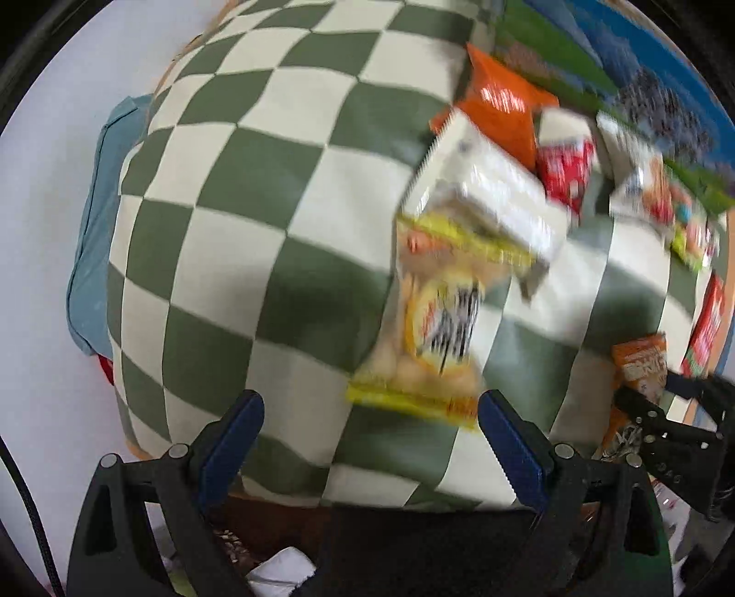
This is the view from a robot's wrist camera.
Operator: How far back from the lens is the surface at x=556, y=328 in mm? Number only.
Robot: 161
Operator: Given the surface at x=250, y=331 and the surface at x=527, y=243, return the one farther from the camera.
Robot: surface at x=250, y=331
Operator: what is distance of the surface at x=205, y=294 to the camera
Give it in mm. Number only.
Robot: 179
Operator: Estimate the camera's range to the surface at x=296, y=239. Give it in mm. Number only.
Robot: 179
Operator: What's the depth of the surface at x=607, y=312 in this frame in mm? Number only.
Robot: 152
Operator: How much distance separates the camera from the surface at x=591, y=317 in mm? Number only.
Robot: 156
